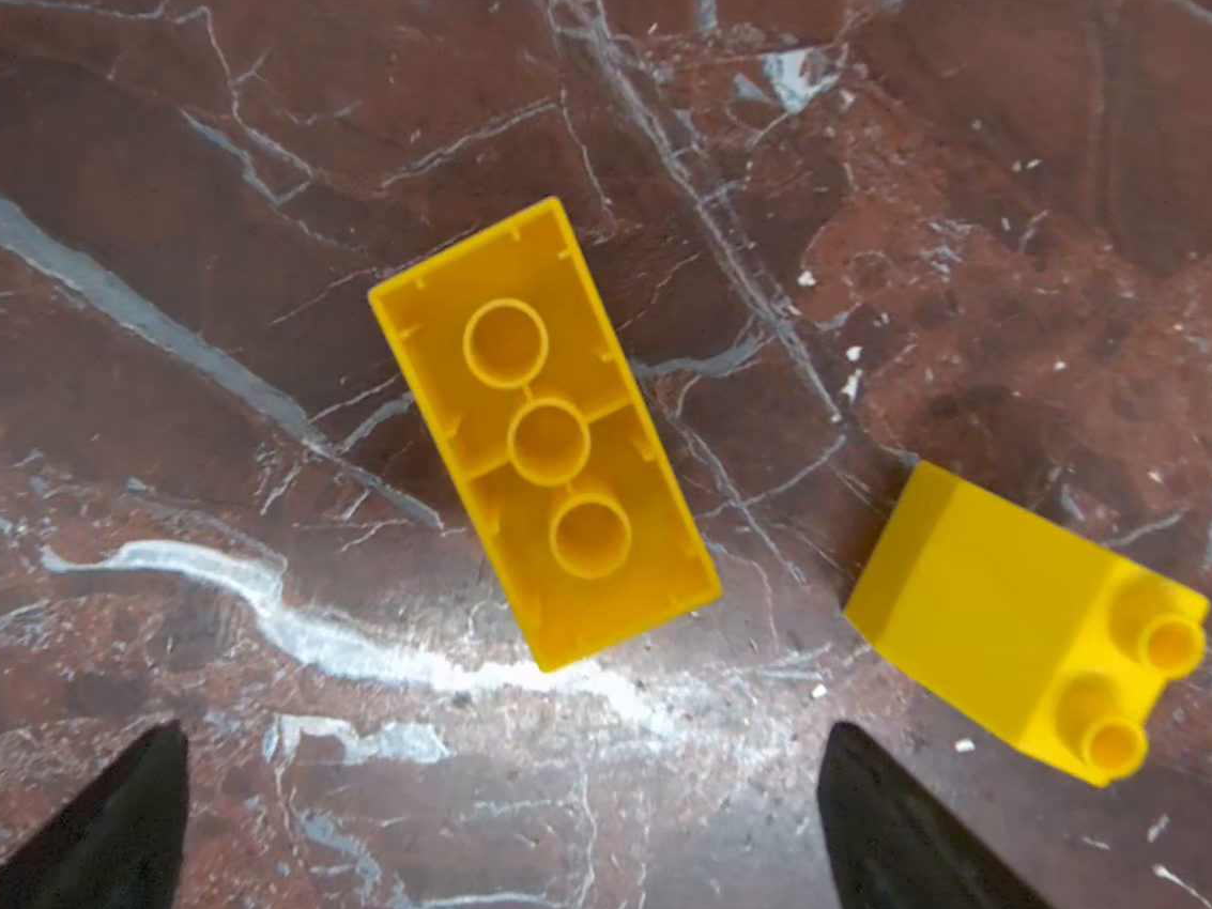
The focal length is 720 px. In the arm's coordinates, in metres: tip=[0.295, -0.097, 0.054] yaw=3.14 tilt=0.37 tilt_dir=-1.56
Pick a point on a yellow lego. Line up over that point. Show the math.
Yellow lego: pixel (494, 321)
Where the gripper would land: (495, 618)
Error right in the image: about 0.000 m
Error up in the image: about 0.054 m
Image right, in the arm's axes = (cos(yaw), sin(yaw)) = (cos(3.14), sin(3.14)) = (-1.000, 0.002)
Image up, in the arm's axes = (-sin(yaw), cos(yaw)) = (-0.002, -1.000)
Move = error right * image right + error up * image up = 0.000 * (-1.000, 0.002) + 0.054 * (-0.002, -1.000) = (0.000, -0.054) m
Goal = tip + move = (0.295, -0.097) + (0.000, -0.054) = (0.295, -0.151) m
Length of the move = sqrt(0.000^2 + (-0.054)^2) = 0.054 m
Lined up to begin with (within 0.02 m)? 0.054 >= 0.02, so no
